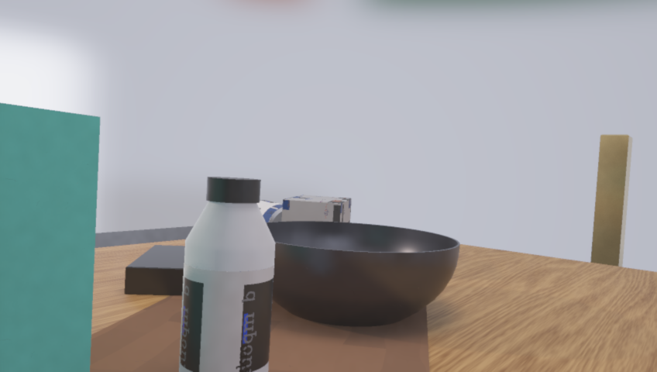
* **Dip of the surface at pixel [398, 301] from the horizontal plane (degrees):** 56
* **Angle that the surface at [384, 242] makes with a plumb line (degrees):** 12
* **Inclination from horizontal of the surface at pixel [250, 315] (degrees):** 90
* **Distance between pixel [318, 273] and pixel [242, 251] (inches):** 4.6
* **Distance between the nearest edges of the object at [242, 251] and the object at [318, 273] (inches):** 2.7
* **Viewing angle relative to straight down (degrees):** 88
